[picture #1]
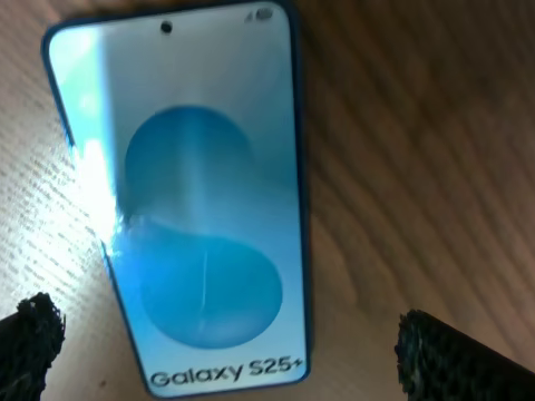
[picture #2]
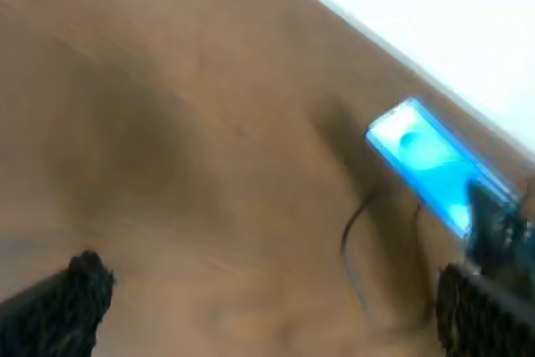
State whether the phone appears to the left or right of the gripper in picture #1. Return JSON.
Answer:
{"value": "left"}
